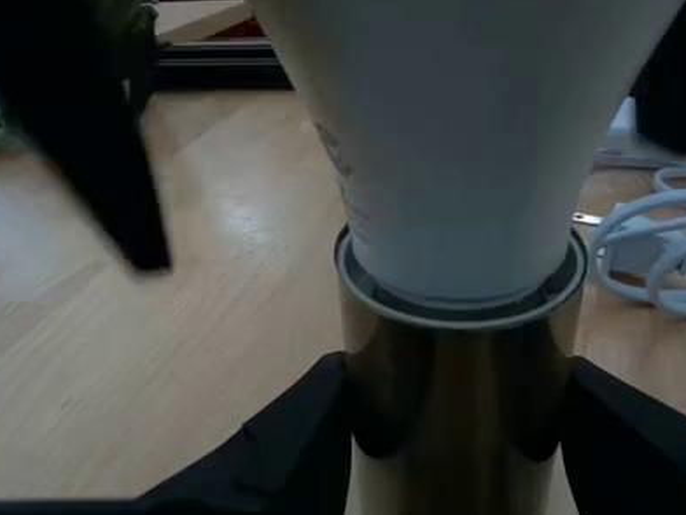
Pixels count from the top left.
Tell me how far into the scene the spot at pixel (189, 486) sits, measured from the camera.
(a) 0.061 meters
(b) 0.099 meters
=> (a) 0.061 meters
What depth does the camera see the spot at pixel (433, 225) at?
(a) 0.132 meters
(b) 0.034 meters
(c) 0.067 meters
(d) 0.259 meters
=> (c) 0.067 meters
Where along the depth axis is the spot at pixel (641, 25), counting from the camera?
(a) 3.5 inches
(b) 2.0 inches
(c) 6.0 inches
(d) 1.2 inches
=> (b) 2.0 inches
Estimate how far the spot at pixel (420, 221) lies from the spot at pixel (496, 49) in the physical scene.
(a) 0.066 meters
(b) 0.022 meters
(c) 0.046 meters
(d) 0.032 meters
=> (b) 0.022 meters
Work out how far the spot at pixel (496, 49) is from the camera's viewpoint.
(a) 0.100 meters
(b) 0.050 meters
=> (b) 0.050 meters
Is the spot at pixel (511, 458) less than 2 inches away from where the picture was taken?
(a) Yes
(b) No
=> (b) No
